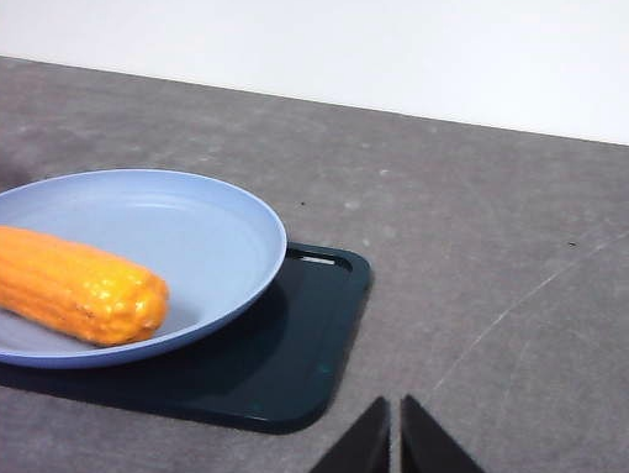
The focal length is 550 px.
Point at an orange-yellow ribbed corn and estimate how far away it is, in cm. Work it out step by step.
Position in the image: (77, 289)
Edge pixels: (56, 329), (85, 246)
Span in pixels = sqrt((85 - 56)**2 + (329 - 246)**2) = 88 px
Physical span ~ 4.4 cm
Distance = focal length * physical span / span in pixels = 550 * 4.4 / 88 = 27.5 cm
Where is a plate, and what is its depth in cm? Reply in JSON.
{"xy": [197, 230], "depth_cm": 39.7}
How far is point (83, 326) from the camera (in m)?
0.268
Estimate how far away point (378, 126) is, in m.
0.646
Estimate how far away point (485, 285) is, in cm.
38.6
